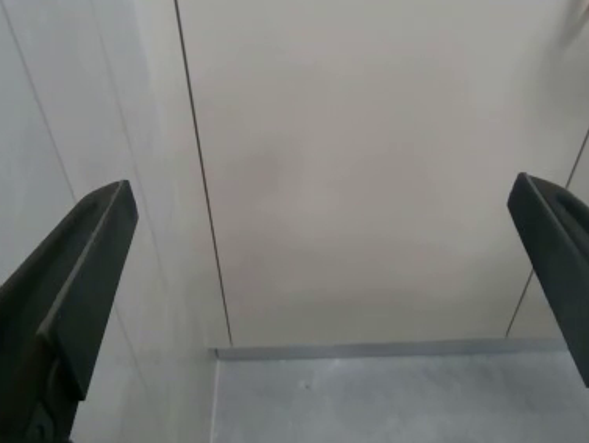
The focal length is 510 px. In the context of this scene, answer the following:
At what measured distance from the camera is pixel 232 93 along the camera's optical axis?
537 mm

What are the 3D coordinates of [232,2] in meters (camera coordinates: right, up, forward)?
(-0.059, 0.209, 0.482)

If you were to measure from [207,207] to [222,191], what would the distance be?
3.0 cm

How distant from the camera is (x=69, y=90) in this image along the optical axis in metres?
0.355

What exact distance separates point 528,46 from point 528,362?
491 mm

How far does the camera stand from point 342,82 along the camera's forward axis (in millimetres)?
534

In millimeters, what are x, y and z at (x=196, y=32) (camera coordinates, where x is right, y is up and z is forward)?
(-97, 186, 498)

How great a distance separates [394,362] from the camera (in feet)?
2.569

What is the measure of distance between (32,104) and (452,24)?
0.392 meters

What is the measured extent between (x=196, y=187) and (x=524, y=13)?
394mm

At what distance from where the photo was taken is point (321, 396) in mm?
742

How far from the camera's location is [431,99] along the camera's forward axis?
0.552 meters

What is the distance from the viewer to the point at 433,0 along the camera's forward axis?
48.9 cm

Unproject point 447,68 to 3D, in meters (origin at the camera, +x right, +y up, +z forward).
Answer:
(0.160, 0.160, 0.530)

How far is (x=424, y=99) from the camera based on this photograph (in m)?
0.551

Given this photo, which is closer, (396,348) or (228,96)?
(228,96)

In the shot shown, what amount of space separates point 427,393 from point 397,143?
38.4cm

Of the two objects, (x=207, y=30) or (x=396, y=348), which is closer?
(x=207, y=30)

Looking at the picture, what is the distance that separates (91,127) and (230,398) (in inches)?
19.30

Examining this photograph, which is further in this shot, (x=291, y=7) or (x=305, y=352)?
(x=305, y=352)

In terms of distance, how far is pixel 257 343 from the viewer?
2.587ft
